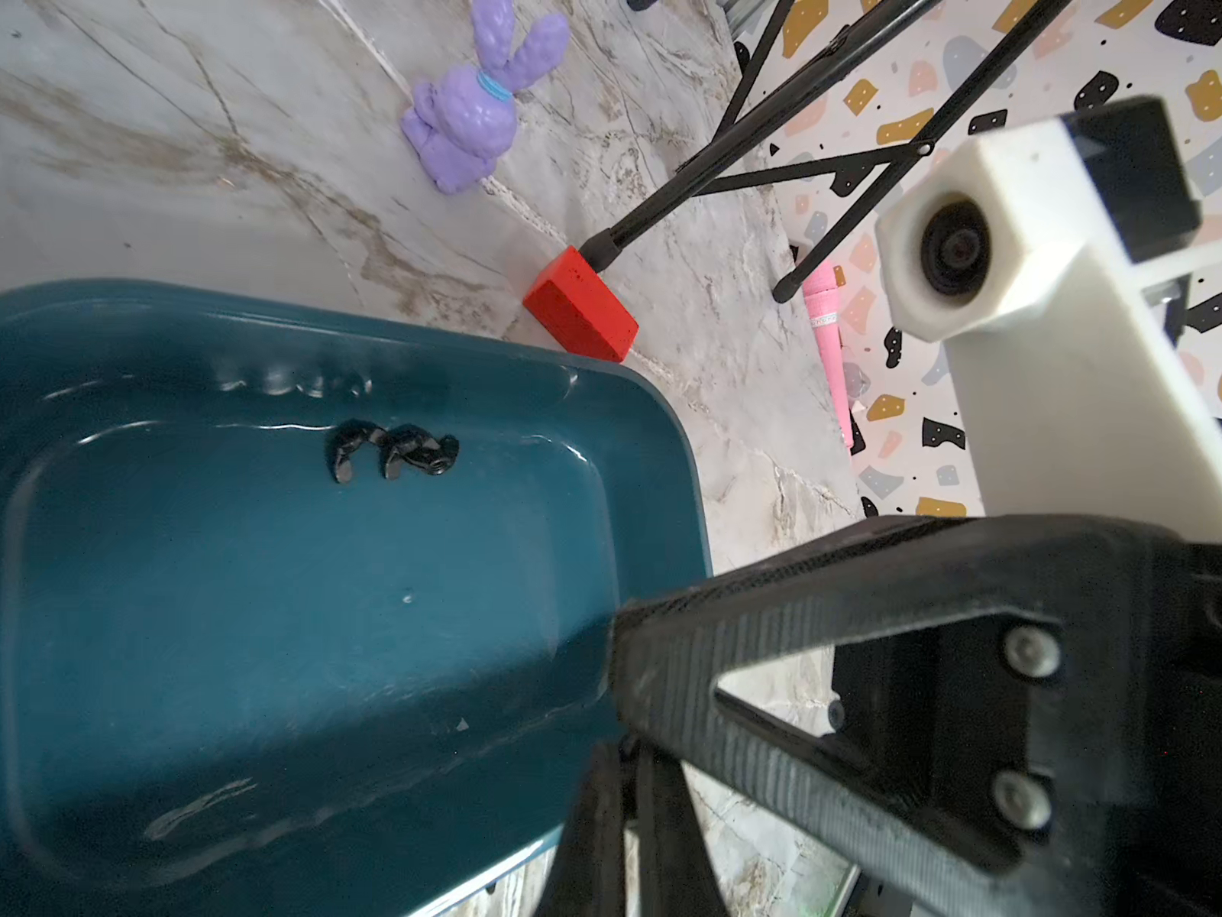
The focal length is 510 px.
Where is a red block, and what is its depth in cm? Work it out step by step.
Position in the image: (572, 300)
Edge pixels: (543, 270), (623, 357)
Size in the image = √((623 - 543)² + (357 - 270)²) = 118 px
Actual size ≈ 5.8 cm
Depth = focal length × actual size / size in the image = 510 × 5.8 / 118 = 25.1 cm
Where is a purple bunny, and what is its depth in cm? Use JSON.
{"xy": [460, 125], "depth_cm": 21.7}
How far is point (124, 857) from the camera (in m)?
0.143
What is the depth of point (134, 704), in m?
0.150
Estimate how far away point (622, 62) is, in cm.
36.8
